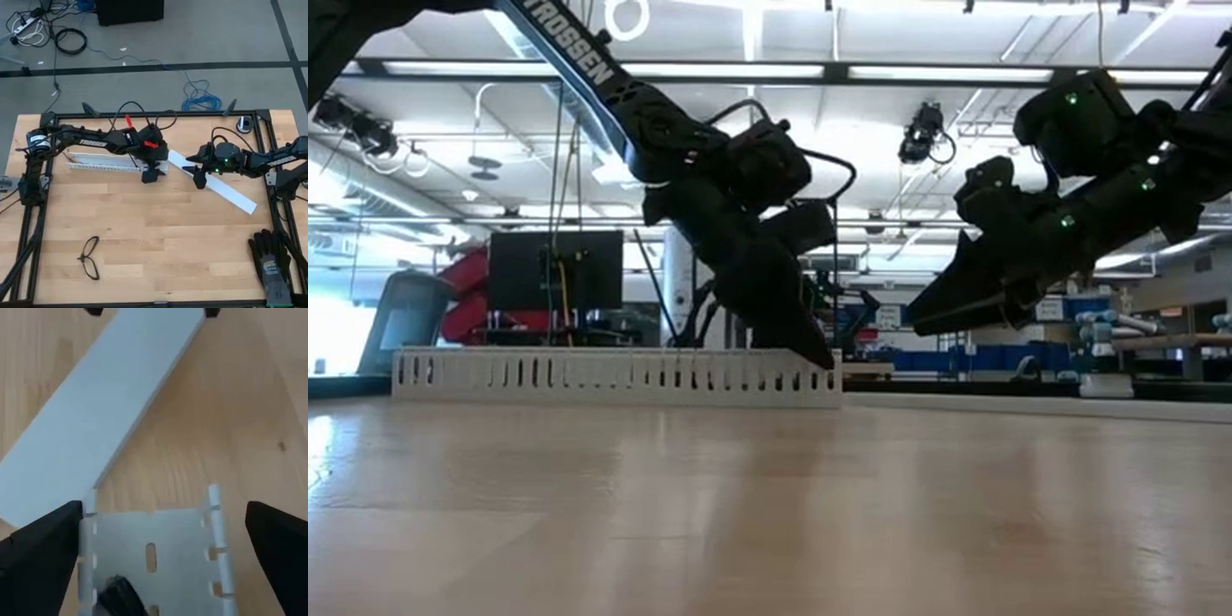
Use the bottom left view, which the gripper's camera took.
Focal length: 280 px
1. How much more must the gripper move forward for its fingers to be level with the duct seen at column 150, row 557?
About 1.2 centimeters.
